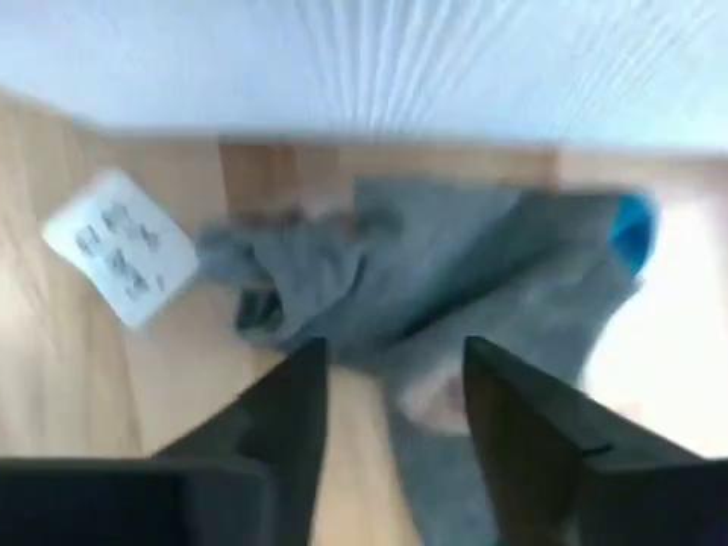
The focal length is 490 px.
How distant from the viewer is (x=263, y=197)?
0.180m

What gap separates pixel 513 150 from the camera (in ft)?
0.647

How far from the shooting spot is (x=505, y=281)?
173mm

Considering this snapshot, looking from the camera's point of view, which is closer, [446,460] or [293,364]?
[293,364]

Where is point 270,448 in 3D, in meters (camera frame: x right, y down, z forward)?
(-0.012, 0.022, 0.061)

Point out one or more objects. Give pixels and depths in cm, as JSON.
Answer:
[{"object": "white tag", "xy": [120, 244], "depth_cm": 16.8}, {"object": "crumpled grey garment", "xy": [461, 288], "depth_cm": 17.5}]

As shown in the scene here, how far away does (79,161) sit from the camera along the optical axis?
0.551 feet

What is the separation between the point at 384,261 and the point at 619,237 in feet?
0.289

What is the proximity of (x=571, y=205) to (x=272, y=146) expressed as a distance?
0.111 meters

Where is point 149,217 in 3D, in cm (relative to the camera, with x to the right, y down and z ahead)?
(-7.6, -2.0, 17.1)

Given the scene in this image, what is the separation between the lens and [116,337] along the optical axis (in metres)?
0.171

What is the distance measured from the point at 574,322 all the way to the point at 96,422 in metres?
0.171

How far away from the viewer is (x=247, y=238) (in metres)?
0.146

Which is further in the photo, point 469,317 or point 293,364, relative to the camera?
point 469,317

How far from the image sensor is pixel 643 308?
0.208m

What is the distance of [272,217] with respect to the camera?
0.591 feet

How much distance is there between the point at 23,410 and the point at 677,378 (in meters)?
0.255

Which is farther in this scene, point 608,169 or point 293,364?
point 608,169
